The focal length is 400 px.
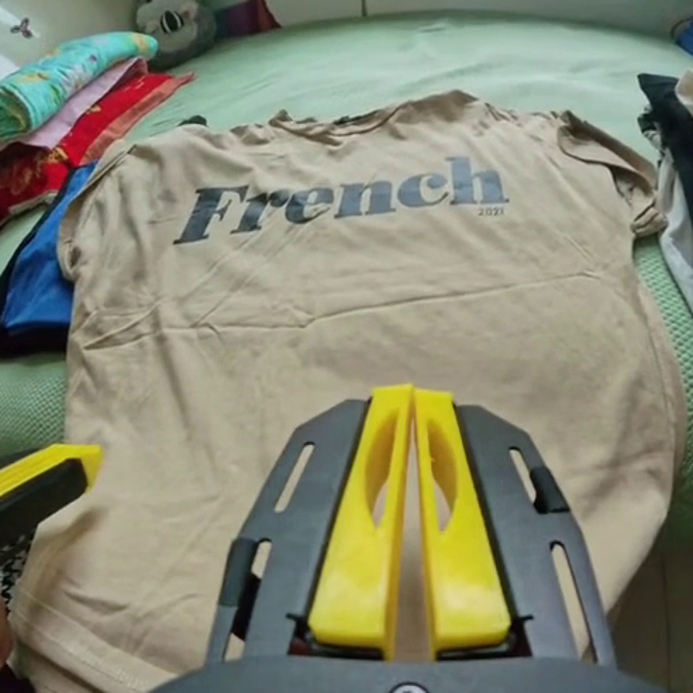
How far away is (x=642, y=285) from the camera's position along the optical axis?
249mm

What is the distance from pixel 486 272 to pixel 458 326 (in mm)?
59

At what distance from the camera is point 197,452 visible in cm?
26.2

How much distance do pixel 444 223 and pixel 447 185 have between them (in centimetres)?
6.1

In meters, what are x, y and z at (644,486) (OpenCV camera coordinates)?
(0.172, 0.078, 0.176)

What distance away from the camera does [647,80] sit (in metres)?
0.274

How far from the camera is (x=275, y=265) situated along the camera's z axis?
0.356 m

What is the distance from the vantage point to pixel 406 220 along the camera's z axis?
356mm

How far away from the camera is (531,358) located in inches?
9.37

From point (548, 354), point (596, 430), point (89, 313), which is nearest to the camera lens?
point (596, 430)

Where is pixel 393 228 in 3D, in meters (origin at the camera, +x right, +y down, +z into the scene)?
(0.040, -0.107, 0.353)

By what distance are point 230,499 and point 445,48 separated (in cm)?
96.3

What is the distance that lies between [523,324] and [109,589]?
0.335m

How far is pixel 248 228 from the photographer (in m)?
0.390

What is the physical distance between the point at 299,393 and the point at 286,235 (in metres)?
0.176

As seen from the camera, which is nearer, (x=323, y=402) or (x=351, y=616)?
(x=351, y=616)

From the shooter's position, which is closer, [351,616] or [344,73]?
[351,616]

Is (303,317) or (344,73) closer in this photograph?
(303,317)

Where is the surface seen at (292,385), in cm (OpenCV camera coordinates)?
(-3.8, 2.6, 27.5)

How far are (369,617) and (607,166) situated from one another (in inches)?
17.74

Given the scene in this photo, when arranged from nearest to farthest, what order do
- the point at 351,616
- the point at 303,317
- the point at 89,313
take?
the point at 351,616 → the point at 303,317 → the point at 89,313

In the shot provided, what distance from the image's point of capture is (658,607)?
0.421 meters

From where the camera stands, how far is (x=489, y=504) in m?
0.071
